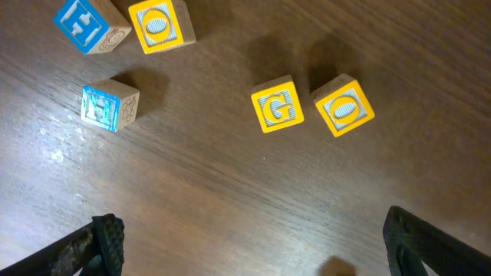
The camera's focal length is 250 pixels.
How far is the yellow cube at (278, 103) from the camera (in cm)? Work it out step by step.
True size ≈ 3.1 cm
Edge pixels: (255, 111), (297, 97)
Size in the image = sqrt((297 - 255)^2 + (111 - 97)^2) = 44 px
Depth = focal length * true size / size in the image = 250 * 3.1 / 44 = 17.6 cm
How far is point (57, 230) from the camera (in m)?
0.294
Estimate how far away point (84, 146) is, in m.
0.242
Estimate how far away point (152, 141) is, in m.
0.231
